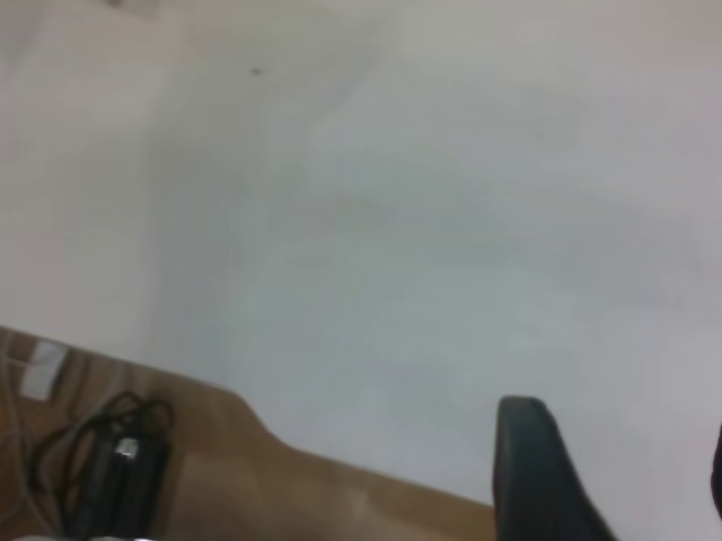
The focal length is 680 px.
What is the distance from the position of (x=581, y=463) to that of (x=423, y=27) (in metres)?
0.352

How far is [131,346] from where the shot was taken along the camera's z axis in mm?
491

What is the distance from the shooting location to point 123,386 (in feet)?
4.518

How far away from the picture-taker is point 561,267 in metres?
0.473

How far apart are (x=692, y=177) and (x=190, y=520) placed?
108.6 centimetres

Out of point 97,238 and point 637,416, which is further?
point 97,238

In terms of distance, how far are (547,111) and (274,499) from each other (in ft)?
3.165

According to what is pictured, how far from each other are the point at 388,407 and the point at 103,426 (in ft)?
3.479

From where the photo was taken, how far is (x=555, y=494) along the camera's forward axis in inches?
3.61

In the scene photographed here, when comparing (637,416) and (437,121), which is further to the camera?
(437,121)

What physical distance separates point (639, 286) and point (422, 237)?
0.149 metres

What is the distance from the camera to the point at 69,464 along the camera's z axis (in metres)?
1.337

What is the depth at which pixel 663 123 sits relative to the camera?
502mm

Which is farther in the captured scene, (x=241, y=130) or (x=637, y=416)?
(x=241, y=130)

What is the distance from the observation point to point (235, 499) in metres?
1.274

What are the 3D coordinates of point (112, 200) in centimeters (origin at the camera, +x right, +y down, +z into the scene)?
(-18.7, -5.9, 53.3)

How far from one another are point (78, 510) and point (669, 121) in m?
1.171

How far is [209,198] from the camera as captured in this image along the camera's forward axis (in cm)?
52.4

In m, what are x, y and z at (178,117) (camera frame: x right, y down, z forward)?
(-0.141, -0.127, 0.553)

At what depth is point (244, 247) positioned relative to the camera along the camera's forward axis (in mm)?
507

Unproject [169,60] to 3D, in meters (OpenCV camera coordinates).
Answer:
(-0.153, -0.180, 0.573)
